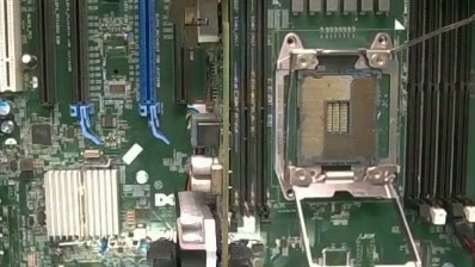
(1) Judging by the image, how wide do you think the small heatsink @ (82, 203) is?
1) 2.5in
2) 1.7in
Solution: 2) 1.7in
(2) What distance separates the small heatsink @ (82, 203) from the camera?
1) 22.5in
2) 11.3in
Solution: 2) 11.3in
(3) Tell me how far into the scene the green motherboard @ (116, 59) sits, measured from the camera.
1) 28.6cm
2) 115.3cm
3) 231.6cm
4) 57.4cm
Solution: 1) 28.6cm
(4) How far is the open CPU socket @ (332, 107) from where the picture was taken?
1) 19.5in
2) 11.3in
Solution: 2) 11.3in
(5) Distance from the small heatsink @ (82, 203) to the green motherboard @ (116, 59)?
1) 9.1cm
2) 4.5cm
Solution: 1) 9.1cm
